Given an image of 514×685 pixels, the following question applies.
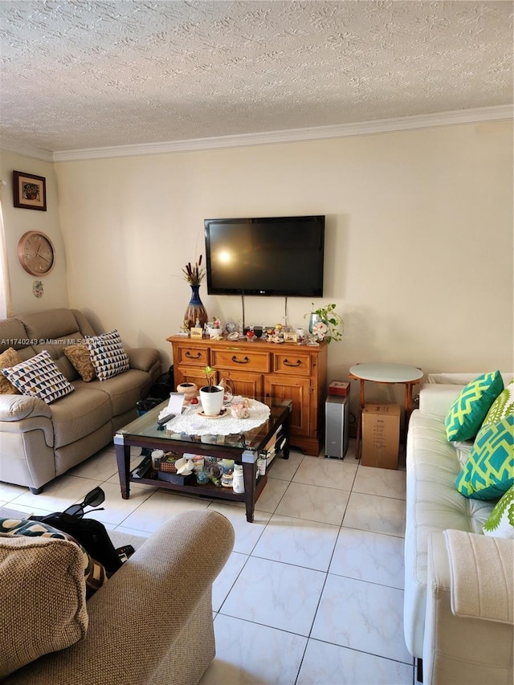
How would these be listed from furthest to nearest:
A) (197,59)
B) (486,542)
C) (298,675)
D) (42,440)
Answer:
(42,440) > (197,59) > (298,675) > (486,542)

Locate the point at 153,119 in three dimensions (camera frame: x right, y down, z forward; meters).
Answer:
(-0.72, -1.56, 3.09)

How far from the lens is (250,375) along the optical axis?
3.41 meters

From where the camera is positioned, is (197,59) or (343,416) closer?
(197,59)

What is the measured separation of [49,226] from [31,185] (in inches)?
15.4

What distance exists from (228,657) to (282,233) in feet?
8.98

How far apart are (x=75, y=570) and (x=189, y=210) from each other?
3.34 meters

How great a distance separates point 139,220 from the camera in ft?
13.1

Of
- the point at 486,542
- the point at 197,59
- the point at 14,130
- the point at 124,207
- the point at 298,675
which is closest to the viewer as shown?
the point at 486,542

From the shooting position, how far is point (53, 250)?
164 inches

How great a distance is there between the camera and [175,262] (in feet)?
13.0

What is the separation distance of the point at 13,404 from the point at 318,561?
2.00 meters

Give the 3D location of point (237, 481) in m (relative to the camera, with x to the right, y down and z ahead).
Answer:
(-0.11, 0.80, 2.55)

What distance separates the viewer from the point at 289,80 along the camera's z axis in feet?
7.89

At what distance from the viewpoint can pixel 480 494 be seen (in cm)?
183

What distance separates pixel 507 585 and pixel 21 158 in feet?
14.4

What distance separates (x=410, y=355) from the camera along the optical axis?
3.40 meters

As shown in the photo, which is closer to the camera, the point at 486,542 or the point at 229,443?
the point at 486,542

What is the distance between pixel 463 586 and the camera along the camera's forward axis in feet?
3.78

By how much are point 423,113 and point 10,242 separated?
3.38 metres

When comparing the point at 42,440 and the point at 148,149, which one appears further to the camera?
the point at 148,149

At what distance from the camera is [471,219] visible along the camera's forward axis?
3104 millimetres

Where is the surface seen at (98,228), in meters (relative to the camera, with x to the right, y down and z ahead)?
(-1.49, -1.07, 4.16)
